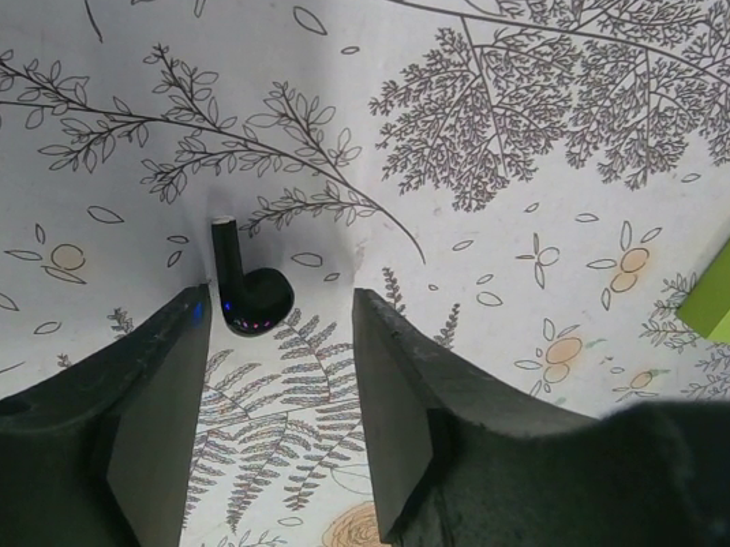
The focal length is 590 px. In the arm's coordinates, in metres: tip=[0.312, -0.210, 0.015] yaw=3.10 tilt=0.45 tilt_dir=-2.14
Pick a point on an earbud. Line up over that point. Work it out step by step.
Earbud: at (257, 298)
Going straight down, the gripper lands at: (278, 299)
Error right in the image ≈ -0.006 m
Error up in the image ≈ 0.002 m
Image right, in the arm's axes = (cos(yaw), sin(yaw)) = (cos(3.10), sin(3.10)) = (-0.999, 0.042)
Image up, in the arm's axes = (-sin(yaw), cos(yaw)) = (-0.042, -0.999)
Move = error right × image right + error up × image up = -0.006 × (-0.999, 0.042) + 0.002 × (-0.042, -0.999) = (0.006, -0.002) m
Goal = tip + move = (0.312, -0.210) + (0.006, -0.002) = (0.318, -0.212) m
Distance to move = √(0.006² + (-0.002)²) = 0.006 m
Lined up before moving (within 0.02 m)? 0.006 < 0.02, so yes
